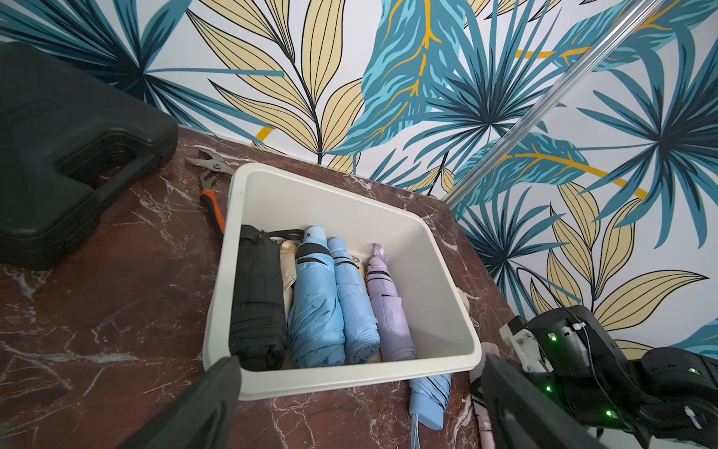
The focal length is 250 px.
Horizontally speaking, is the umbrella at x=315, y=314 right of the tool tip?
=> No
Horizontally speaking, is the off-white storage box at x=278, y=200 right of the tool tip?
=> No
How much does the wrist need to advance for the fingertips to be even with the off-white storage box? (in centimetres)
=> About 23 centimetres
How far does the hand have to reach forward to get level with the umbrella at x=315, y=314? (in centimetres)
=> About 14 centimetres
